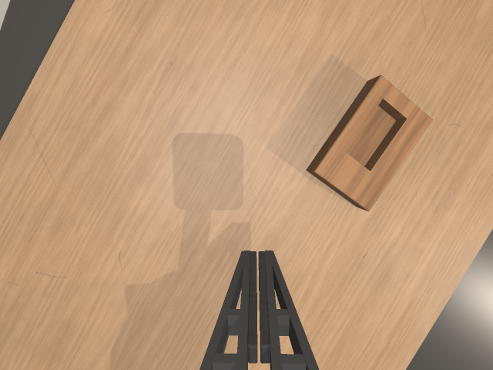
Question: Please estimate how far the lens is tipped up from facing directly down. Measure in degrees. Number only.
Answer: 11

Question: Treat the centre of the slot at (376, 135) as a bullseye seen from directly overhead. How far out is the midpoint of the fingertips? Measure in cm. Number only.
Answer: 9.1

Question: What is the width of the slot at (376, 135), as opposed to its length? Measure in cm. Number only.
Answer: 1.9

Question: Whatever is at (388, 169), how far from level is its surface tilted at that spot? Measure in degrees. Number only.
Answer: 0

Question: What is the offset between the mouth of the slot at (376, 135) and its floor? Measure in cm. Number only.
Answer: 0.9

